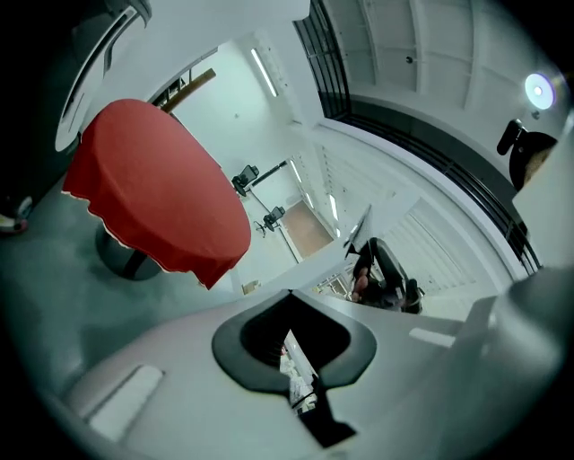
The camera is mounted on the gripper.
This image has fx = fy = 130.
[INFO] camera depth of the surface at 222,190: 0.8 meters
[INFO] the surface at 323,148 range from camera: 3.1 meters
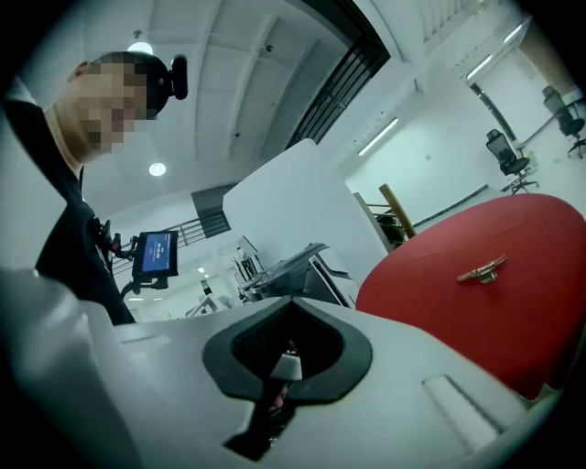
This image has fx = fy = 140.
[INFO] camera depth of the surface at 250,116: 3.7 meters
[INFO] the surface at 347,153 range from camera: 3.0 meters
